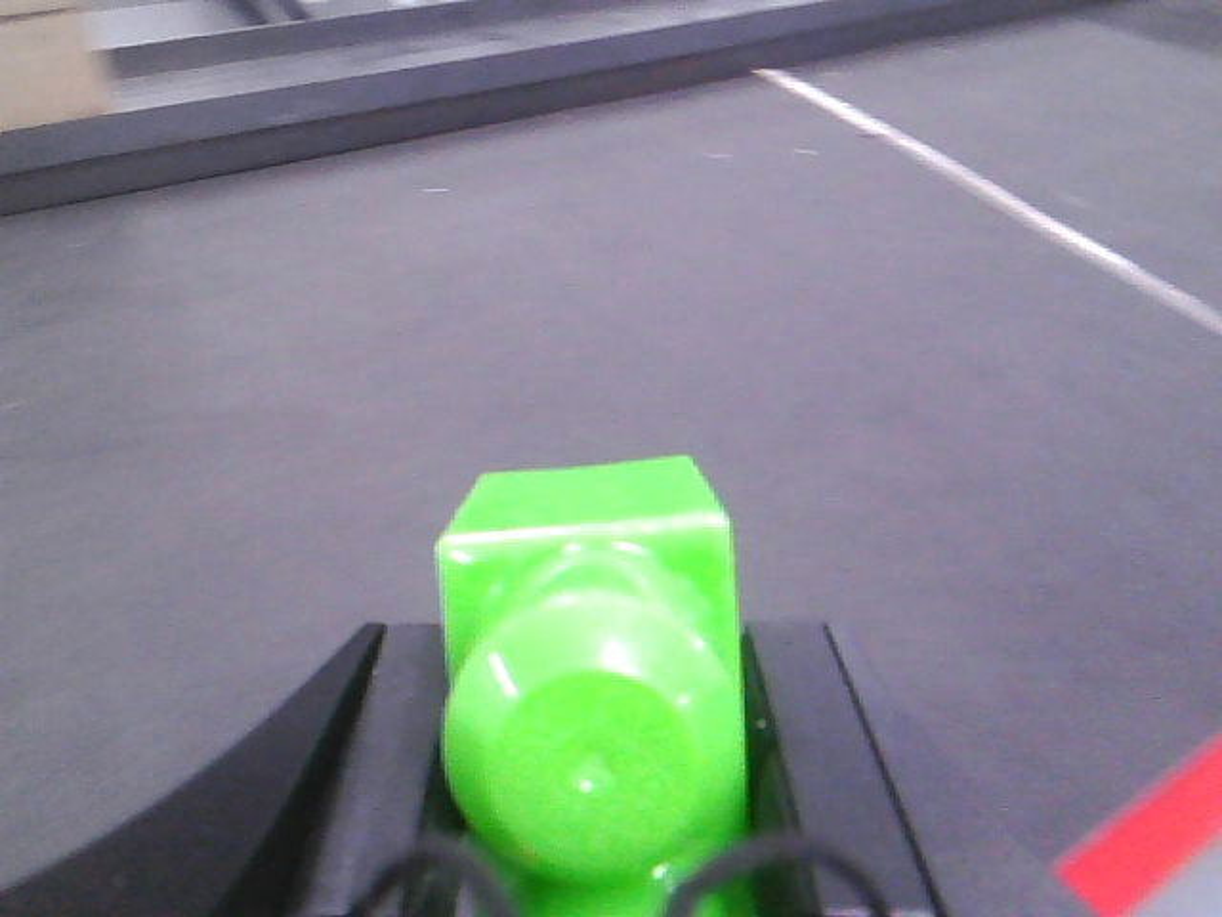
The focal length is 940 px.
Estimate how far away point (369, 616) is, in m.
0.55
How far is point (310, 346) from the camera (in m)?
0.74
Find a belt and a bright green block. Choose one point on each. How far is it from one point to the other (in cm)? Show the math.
Belt: at (571, 285), depth ≈ 81.9 cm
Bright green block: at (590, 553), depth ≈ 10.1 cm
Gap across the image ≈ 12.9 cm
Depth gap = 81.9 − 10.1 = 71.8 cm
Straight-line distance = √(gap across the image² + depth gap²) = √(12.9² + 71.8²) = 72.9 cm
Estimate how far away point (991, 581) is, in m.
0.58
